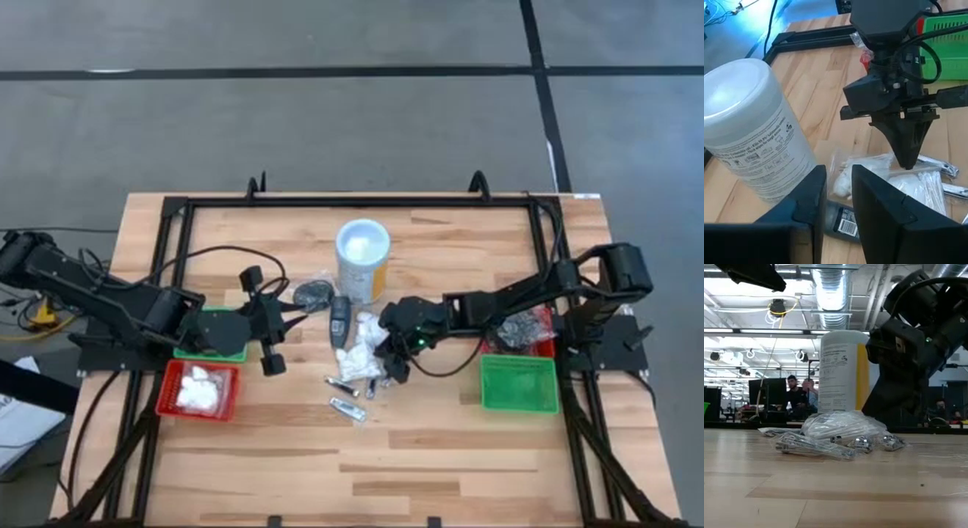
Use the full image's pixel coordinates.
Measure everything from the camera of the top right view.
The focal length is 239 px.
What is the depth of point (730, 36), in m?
3.332
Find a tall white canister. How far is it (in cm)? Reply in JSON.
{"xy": [749, 128], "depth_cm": 22.5}
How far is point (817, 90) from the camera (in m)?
0.551
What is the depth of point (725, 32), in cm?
349.1
